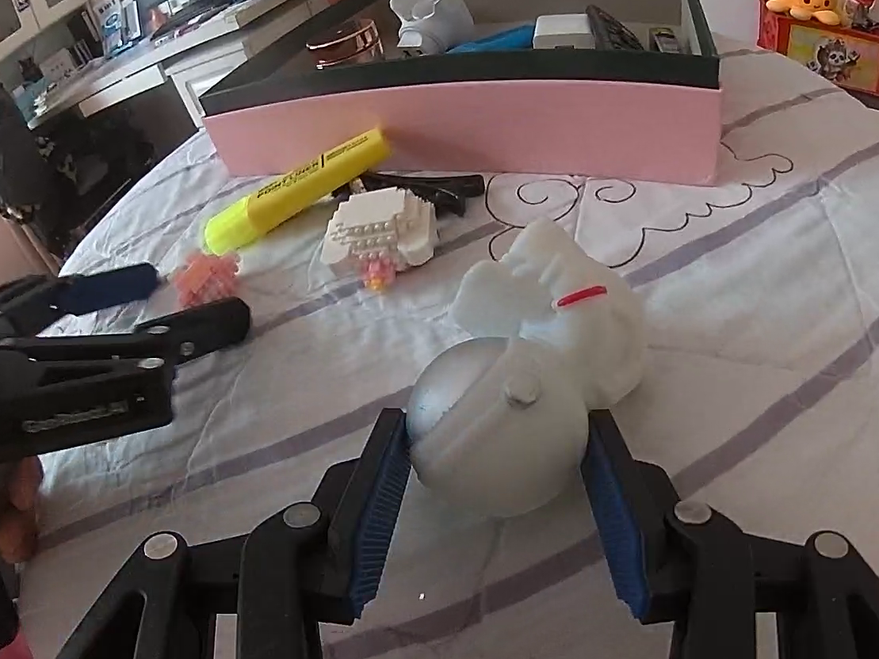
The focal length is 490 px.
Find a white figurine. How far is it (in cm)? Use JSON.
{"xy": [380, 235], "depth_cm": 17.5}
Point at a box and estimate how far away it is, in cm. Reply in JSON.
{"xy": [856, 60], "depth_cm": 79.9}
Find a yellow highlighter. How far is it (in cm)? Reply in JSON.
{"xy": [239, 225], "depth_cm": 21.1}
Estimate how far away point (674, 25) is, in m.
0.34
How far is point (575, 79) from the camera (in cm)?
18.0
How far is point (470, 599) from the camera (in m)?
0.10
